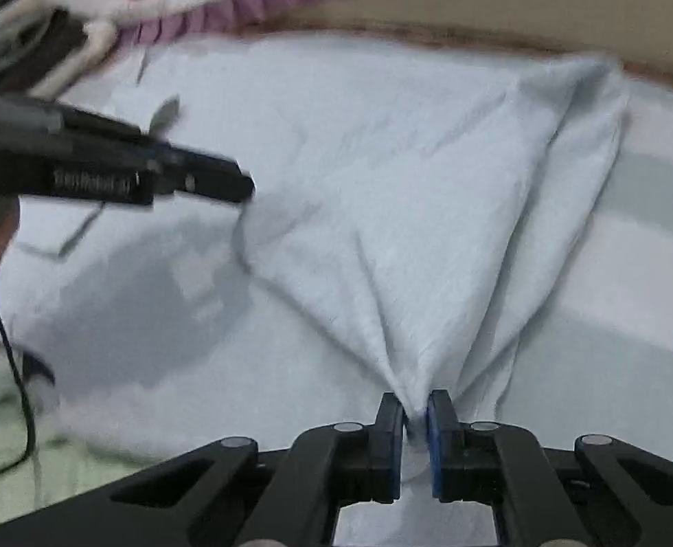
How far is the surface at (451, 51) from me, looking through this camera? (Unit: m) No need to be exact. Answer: Roughly 0.39 m.
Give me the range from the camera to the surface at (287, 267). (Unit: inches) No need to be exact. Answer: About 10 in from the camera.
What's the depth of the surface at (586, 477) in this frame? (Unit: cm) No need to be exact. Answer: The camera is 8 cm from the surface at (586, 477).
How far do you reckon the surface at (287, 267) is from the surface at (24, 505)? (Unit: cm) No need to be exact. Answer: Around 20 cm, point to point.
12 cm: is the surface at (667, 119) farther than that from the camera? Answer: Yes.
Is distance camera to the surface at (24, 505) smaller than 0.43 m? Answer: Yes.
